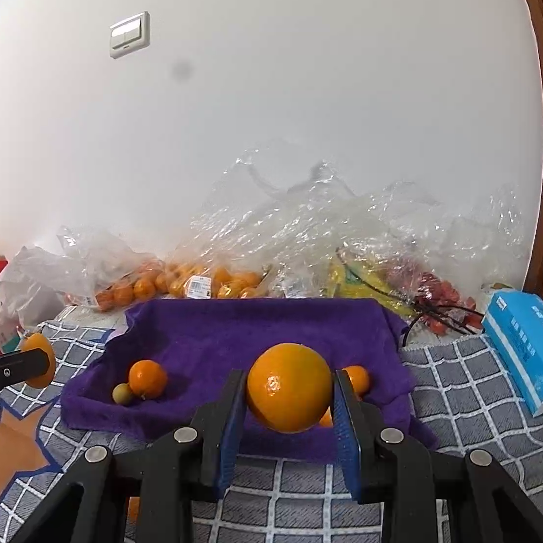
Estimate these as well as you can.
### After a quarter turn to the right, which edge would the blue tissue pack be closer to, the bottom or top?
bottom

### In 'from the camera, the orange at 289,380 is on the ___ of the blue tissue pack', which option is incorrect, left or right?
right

### Is it true that the blue tissue pack is closer to the camera than the orange at 289,380?
no

